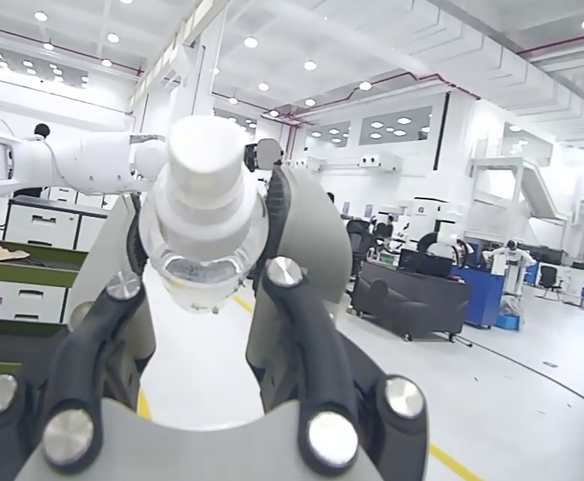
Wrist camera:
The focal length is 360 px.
Question: Out of the spot at x=478, y=471 and the green cart at pixel x=21, y=270, which is closer in? Tell me briefly.
Answer: the green cart at pixel x=21, y=270

Question: Is the spot at x=88, y=45 more distant from the camera than 3 meters? (yes/no)
Answer: yes

Question: What's the camera depth reading for the spot at x=475, y=275? Round it. Tell me briefly.
Answer: The spot at x=475, y=275 sits about 4.2 meters away.

